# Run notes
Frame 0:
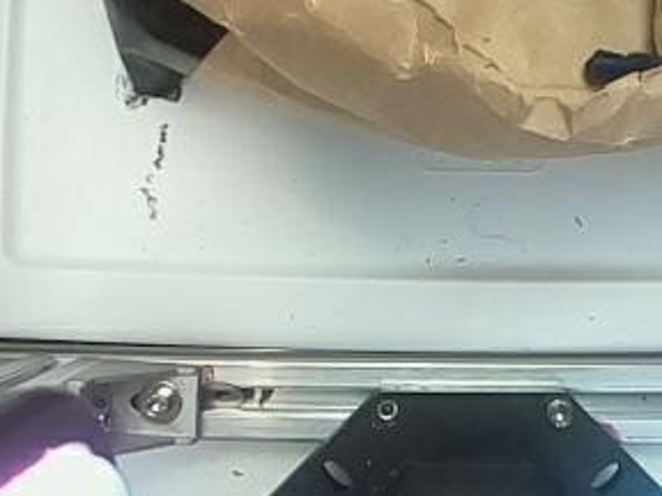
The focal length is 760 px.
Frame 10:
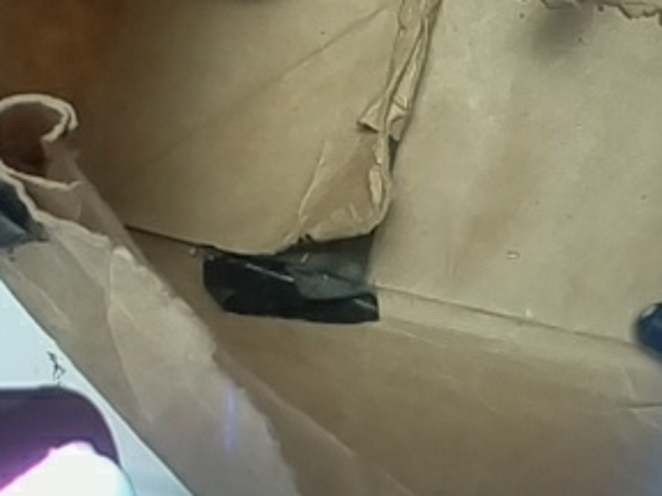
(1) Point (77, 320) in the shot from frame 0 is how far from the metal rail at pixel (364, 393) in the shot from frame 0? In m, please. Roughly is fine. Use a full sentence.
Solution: The estimated distance from point (77, 320) in the shot from frame 0 to the metal rail at pixel (364, 393) in the shot from frame 0 is 0.11 m.
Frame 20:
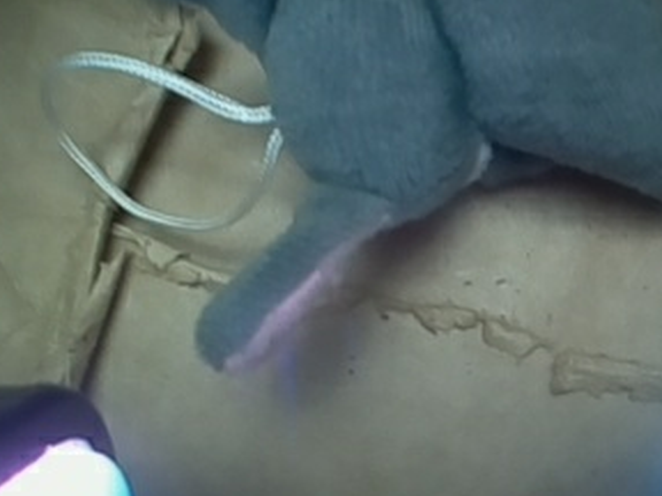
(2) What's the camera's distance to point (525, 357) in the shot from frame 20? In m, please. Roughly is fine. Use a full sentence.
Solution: The picture puts point (525, 357) in the shot from frame 20 at a depth of 0.12 m.
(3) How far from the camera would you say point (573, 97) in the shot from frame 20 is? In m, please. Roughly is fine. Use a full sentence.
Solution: Measured from the camera, point (573, 97) in the shot from frame 20 is 0.09 m away.
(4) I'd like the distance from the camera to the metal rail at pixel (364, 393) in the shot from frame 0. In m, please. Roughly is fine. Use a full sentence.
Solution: The metal rail at pixel (364, 393) in the shot from frame 0 is at a depth of 0.29 m.
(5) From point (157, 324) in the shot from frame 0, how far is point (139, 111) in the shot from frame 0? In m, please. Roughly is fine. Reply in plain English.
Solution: Straight-line distance, point (157, 324) in the shot from frame 0 to point (139, 111) in the shot from frame 0: 0.08 m.
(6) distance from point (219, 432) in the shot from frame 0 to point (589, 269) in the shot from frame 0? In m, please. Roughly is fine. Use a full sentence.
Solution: Going straight from point (219, 432) in the shot from frame 0 to point (589, 269) in the shot from frame 0 covers 0.15 m.
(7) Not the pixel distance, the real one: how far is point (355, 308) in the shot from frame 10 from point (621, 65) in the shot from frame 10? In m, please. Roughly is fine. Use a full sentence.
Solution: Point (621, 65) in the shot from frame 10 lies at a distance from point (355, 308) in the shot from frame 10 of about 0.10 m.
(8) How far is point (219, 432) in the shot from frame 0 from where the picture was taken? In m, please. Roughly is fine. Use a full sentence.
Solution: By my estimate, point (219, 432) in the shot from frame 0 is 0.29 m from the camera.
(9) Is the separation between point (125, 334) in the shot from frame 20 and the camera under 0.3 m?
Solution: yes
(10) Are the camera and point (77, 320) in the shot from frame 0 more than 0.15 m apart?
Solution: yes
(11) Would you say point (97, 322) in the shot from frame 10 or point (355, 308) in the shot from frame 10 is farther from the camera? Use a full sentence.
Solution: Of point (97, 322) in the shot from frame 10 and point (355, 308) in the shot from frame 10, the one with the larger depth is point (355, 308) in the shot from frame 10.
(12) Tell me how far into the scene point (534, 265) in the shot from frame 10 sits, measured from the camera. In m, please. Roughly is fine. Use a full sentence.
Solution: Point (534, 265) in the shot from frame 10 appears at a camera distance of 0.21 m.
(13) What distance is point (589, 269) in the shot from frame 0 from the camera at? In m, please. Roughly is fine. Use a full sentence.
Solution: Point (589, 269) in the shot from frame 0 lies at roughly 0.28 m from the camera.
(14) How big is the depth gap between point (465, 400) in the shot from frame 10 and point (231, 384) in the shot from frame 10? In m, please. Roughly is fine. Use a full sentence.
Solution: Along the optical axis, point (465, 400) in the shot from frame 10 is offset behind point (231, 384) in the shot from frame 10 by 0.10 m.
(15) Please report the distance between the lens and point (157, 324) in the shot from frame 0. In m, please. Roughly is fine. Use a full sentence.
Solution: The estimated depth of point (157, 324) in the shot from frame 0 from the camera is 0.29 m.
